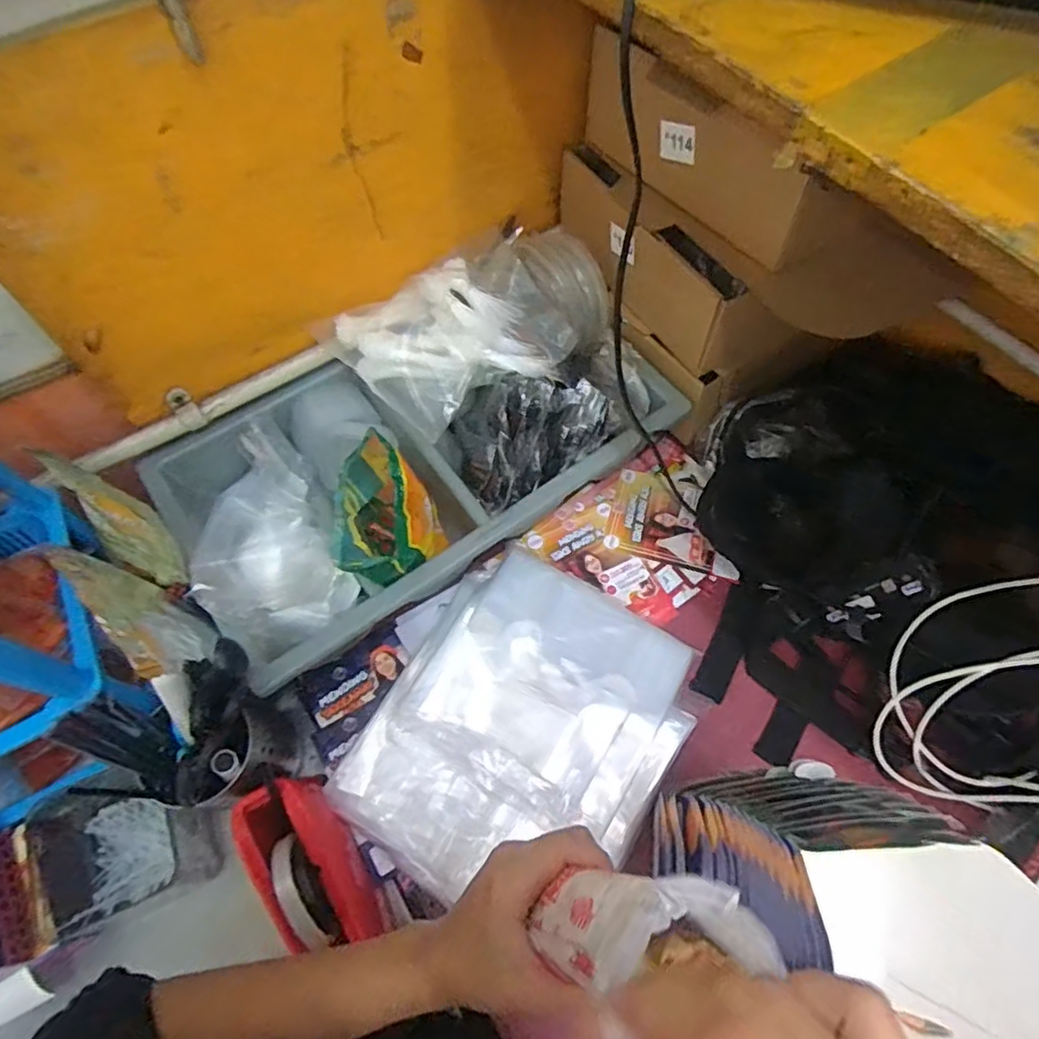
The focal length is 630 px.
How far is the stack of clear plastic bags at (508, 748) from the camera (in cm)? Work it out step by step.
Opposite edges: (624, 607), (428, 892)
Real span ≈ 30.9 cm
Apparent span = √((624 − 428)² + (892 − 607)²) = 346 px
Depth = focal length × real span ÷ apparent span = 630 × 30.9 ÷ 346 = 56.3 cm
